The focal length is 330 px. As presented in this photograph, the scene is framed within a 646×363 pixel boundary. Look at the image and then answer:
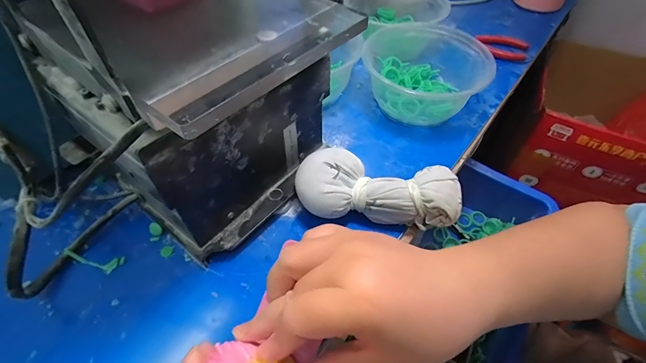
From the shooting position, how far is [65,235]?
284 millimetres

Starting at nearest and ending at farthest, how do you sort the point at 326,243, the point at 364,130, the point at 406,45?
1. the point at 326,243
2. the point at 364,130
3. the point at 406,45

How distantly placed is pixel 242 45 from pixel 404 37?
0.934 feet

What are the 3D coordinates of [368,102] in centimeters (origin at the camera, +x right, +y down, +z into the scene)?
(5.4, -9.4, 39.4)

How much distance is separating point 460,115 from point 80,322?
0.401 m

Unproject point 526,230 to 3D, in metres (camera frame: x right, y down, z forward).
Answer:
(0.160, 0.038, 0.251)

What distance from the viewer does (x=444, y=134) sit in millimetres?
360

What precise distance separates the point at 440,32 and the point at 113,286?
1.335 ft

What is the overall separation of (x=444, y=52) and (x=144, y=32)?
1.072 ft

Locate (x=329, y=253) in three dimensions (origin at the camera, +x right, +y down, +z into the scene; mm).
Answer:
(4, 40, 180)

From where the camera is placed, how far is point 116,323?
0.772ft

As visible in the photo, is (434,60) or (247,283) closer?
(247,283)

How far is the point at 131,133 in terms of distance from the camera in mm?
161

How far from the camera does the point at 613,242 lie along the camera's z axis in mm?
248

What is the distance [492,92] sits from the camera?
1.314 ft

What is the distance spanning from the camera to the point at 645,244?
22.9 cm

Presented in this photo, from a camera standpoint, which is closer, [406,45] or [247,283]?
[247,283]

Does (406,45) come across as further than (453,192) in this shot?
Yes

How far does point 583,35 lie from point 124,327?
1.062 metres

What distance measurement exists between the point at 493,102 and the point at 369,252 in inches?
12.35

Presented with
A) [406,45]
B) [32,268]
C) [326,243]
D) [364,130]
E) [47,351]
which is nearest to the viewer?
[326,243]

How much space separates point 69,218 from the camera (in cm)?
29.3

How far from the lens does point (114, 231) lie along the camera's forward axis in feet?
0.929
